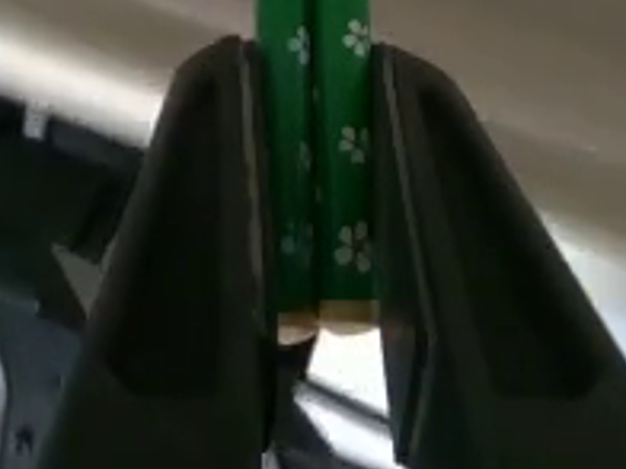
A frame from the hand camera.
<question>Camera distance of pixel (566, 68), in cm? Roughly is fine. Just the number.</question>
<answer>41</answer>
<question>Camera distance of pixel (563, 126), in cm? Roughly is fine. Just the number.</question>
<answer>35</answer>
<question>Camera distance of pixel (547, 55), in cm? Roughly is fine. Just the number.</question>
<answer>42</answer>
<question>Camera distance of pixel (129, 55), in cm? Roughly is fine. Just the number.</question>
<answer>30</answer>
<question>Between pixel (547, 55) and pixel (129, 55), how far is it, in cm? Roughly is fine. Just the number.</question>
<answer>19</answer>
